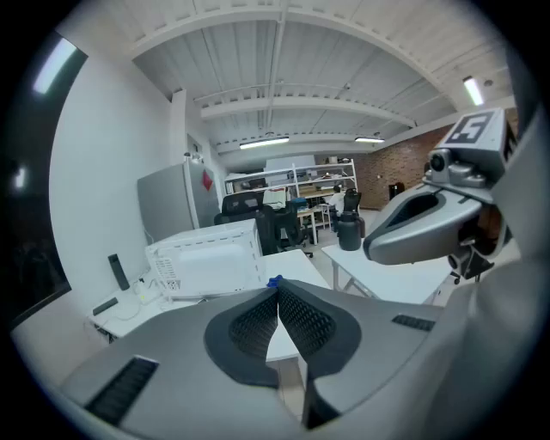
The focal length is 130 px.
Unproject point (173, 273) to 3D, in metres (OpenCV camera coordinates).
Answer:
(-0.393, 0.210, 0.394)

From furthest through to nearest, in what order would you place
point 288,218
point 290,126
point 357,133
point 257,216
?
point 357,133 → point 290,126 → point 288,218 → point 257,216

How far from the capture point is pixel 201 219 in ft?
2.88

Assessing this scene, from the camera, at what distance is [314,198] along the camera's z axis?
3612 mm

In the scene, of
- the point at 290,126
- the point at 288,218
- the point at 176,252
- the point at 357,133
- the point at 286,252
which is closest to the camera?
the point at 176,252

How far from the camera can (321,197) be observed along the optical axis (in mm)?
3621

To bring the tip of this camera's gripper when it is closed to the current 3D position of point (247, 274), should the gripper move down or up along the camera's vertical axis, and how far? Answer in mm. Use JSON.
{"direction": "down", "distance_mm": 147}

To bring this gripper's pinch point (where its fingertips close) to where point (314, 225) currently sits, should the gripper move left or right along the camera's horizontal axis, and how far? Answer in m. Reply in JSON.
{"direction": "right", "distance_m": 0.781}

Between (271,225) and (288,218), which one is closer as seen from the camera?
(271,225)

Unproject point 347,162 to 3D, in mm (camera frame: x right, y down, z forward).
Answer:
(2221, -1752, 3614)

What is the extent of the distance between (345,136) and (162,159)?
4.67 m

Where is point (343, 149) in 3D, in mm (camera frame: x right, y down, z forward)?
(2244, -2351, 3816)

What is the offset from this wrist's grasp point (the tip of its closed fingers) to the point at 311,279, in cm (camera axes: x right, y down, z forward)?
(13.6, 20.2, 39.1)

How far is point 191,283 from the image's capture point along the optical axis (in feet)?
1.34

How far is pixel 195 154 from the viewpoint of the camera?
1479 mm

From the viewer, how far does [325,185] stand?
3717mm

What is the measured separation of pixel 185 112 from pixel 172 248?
1802 mm

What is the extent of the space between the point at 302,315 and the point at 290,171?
3731 millimetres

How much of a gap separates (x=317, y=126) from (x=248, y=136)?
1827mm

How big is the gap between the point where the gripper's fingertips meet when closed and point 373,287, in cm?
48.2

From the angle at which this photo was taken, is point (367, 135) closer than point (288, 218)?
No

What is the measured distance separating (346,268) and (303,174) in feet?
11.64

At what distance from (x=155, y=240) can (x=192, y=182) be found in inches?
22.41

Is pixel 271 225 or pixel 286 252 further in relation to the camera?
pixel 271 225

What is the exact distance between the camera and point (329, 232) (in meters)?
3.33

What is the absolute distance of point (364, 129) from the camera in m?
3.06

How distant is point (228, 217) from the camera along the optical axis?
41.09 inches
